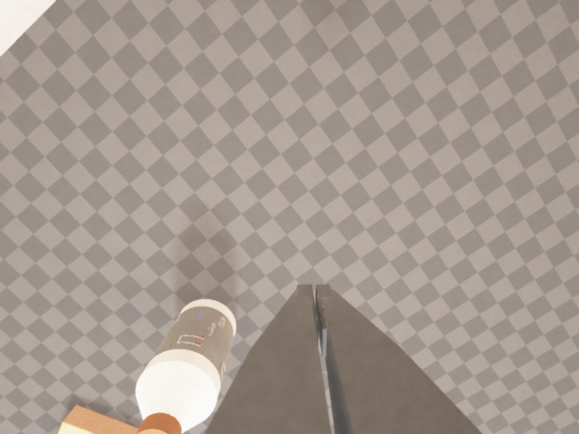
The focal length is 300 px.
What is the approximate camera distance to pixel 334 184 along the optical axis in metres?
0.312

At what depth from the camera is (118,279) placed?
335 millimetres

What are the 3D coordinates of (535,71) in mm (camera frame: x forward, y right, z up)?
(288, 236, 140)

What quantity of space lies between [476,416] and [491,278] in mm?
193

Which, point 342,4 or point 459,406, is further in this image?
point 459,406

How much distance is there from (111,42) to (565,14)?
421mm

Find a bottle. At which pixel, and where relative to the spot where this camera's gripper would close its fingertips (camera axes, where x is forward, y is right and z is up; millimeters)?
(186, 370), offset (92, -95, -84)

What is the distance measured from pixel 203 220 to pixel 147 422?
0.179 metres

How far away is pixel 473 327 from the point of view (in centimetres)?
35.4

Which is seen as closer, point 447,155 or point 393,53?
point 393,53

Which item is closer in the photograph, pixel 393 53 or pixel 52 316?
pixel 393 53

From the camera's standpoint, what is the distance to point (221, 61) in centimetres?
28.3

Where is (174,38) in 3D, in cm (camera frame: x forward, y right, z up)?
(27.8, -10.7, 16.6)

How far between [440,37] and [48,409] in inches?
24.02

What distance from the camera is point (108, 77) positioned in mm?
286

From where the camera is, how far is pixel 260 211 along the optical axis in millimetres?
318

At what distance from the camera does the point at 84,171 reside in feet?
1.005

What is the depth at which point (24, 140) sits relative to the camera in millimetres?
299
